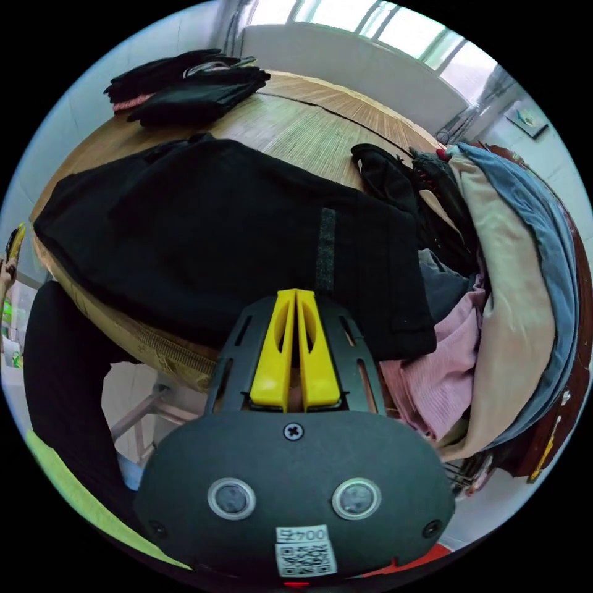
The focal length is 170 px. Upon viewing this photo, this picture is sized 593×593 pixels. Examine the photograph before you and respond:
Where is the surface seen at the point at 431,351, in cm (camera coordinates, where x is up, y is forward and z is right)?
(-5.4, 15.3, 14.8)

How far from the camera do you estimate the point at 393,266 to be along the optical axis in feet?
0.576

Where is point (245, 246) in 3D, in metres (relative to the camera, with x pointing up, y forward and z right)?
(0.055, 0.160, -0.052)

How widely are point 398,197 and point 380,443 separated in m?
0.354

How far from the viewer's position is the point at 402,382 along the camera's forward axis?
0.527ft

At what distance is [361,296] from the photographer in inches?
6.75

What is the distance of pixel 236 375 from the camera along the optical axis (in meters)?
0.067

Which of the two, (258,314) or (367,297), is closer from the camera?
(258,314)

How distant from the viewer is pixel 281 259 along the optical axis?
0.550ft

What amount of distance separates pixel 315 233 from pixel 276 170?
3.94 inches

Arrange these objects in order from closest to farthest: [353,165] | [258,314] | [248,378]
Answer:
[248,378]
[258,314]
[353,165]

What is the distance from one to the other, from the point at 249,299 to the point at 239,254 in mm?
46

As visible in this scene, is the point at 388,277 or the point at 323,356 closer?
the point at 323,356

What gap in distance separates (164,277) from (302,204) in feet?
0.565

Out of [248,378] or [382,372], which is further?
[382,372]

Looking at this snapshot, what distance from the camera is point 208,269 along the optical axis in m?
0.150

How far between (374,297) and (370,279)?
0.020 m

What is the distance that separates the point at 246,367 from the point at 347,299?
12.9 cm

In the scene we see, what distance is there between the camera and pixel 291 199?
0.598ft

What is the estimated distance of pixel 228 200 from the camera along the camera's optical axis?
0.526 feet

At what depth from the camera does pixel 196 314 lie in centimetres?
13.9

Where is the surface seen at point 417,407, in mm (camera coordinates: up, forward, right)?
(-120, 147, 138)

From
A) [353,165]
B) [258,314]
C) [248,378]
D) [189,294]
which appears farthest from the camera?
[353,165]
